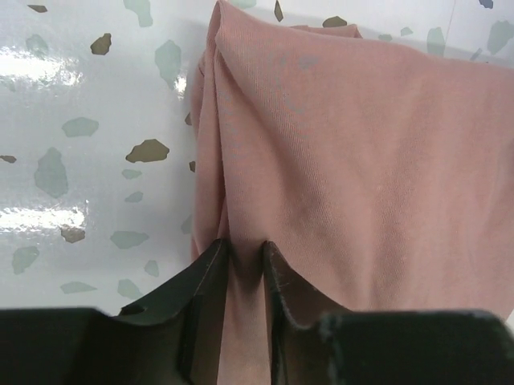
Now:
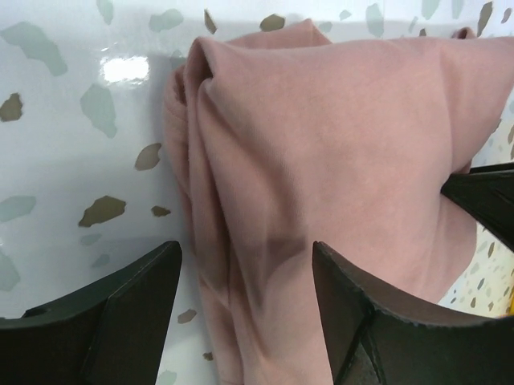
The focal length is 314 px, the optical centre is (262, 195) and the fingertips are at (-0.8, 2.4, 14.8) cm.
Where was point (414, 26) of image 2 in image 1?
[477, 57]
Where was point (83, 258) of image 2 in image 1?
[121, 189]
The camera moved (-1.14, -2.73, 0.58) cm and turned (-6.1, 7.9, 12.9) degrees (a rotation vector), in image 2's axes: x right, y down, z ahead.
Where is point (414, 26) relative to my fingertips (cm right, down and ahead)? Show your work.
In image 1: (477, 57)
Lens distortion: small
Corrected for the turn = (477, 57) rotated by (6.1, -7.9, -12.9) degrees = (391, -13)
Shift in y = -13 - 26 = -39 px
Pixels from centre = -13 - 195 = -208 px
Depth = (focal length × move down - pixels from centre × move ahead) / shift = (314 × (-2.73) - (-208) × 0.58) / (-39) = (-857.22 - (-120.64)) / (-39) = -736.58 / (-39) = 18.9 cm
Right of the camera ≈ 9.3 cm
Down from the camera ≈ -10.3 cm
From the fingertips = (right, down, depth) - fingertips = (9.3, -10.3, 18.9) - (-0.8, 2.4, 14.8) = (10.1, -12.7, 4.1) cm
Between the fingers? no
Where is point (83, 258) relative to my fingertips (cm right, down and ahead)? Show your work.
In image 1: (121, 189)
Lens distortion: small
Corrected for the turn = (121, 189) rotated by (6.1, -7.9, -12.9) degrees = (64, 193)
Shift in y = 193 - 258 = -65 px
Pixels from centre = 193 - 195 = -2 px
Depth = (focal length × move down - pixels from centre × move ahead) / shift = (314 × (-2.73) - (-2) × 0.58) / (-65) = (-857.22 - (-1.16)) / (-65) = -856.06 / (-65) = 13.2 cm
Right of the camera = (x - centre x) × depth / focal length = (83 - 262) × 13.2 / 314 = -7.5 cm
Down from the camera = (y - centre y) × depth / focal length = (258 - 195) × 13.2 / 314 = 2.6 cm
From the fingertips = (right, down, depth) - fingertips = (-7.5, 2.6, 13.2) - (-0.8, 2.4, 14.8) = (-6.7, 0.2, -1.6) cm
Between the fingers? no
